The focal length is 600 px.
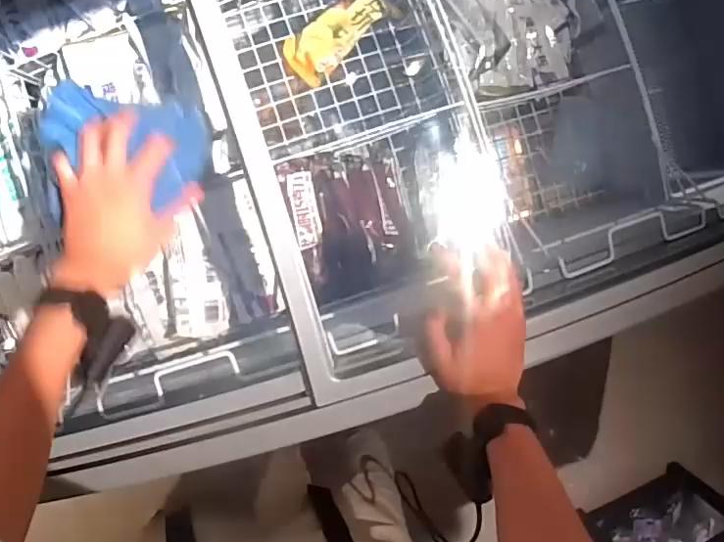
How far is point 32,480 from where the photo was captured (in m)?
0.35

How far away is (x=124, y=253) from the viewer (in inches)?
19.02

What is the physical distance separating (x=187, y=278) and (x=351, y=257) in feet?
0.78

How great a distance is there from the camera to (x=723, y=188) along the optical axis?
2.535 feet

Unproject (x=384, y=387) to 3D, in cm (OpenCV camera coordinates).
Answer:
(2.4, 11.5, 59.2)

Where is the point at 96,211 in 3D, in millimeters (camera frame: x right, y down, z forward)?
(-222, -52, 474)

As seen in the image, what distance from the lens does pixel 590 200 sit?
995 millimetres

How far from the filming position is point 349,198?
84.0 centimetres

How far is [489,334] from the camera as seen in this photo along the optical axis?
0.57 m

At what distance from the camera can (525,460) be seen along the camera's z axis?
46.5 centimetres

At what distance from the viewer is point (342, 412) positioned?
591 mm

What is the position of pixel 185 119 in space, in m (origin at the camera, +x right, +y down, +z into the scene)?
(-0.160, -0.142, 0.530)

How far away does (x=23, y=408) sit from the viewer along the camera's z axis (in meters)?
0.34
